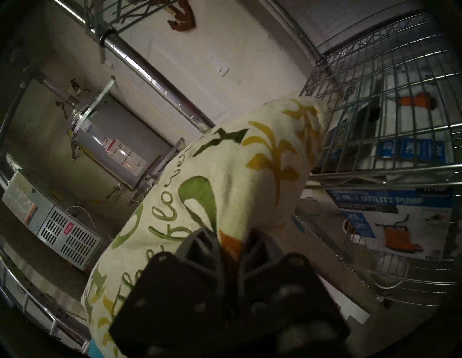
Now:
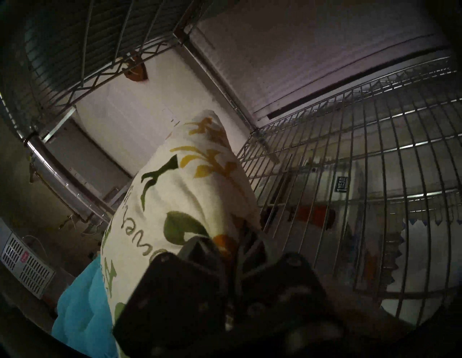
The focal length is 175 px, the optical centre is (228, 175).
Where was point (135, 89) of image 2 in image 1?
[180, 41]
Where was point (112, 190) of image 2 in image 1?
[158, 158]
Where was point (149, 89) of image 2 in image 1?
[197, 38]
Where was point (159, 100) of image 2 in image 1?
[207, 48]
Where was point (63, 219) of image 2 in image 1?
[110, 189]
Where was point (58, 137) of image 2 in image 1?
[99, 111]
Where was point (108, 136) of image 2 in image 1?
[149, 104]
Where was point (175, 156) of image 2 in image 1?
moved
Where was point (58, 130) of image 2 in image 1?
[98, 103]
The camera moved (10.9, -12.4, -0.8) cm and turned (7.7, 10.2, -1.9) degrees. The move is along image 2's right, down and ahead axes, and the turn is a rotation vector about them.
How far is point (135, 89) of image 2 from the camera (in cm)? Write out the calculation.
Same point in image 1: (180, 41)
Lens distortion: too large to triangulate
Estimated depth ~ 80.8 cm
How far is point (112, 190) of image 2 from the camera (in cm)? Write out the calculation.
Same point in image 1: (158, 158)
Lens distortion: too large to triangulate
Estimated depth ~ 165.5 cm
